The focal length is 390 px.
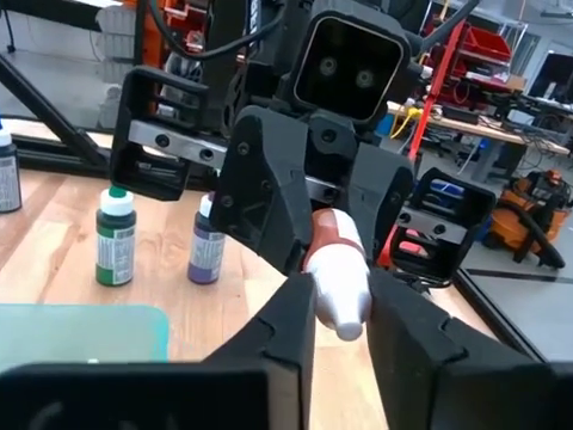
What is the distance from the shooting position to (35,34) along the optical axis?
128.80 inches

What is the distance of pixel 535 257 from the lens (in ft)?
8.32

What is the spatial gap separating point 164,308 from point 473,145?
369.1 cm

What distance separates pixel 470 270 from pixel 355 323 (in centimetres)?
238.5

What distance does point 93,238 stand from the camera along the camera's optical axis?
0.44 meters

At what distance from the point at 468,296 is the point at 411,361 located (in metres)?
0.49

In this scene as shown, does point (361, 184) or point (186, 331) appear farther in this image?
point (186, 331)

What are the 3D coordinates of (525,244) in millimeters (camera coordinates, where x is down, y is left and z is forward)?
(188, -1537, 2396)

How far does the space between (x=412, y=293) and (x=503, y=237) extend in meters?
2.78

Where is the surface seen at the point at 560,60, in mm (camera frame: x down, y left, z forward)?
(-1391, -2463, 3337)

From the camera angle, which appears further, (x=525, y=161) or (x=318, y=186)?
(x=525, y=161)

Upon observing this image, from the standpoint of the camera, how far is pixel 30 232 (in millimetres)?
422

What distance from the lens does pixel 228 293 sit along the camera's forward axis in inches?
16.18

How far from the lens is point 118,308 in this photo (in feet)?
0.92

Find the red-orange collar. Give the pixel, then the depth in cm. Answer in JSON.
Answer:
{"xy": [328, 227], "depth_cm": 11.5}

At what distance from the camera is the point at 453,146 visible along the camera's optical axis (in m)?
3.61

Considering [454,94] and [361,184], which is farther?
[454,94]

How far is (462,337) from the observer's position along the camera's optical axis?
0.06 m
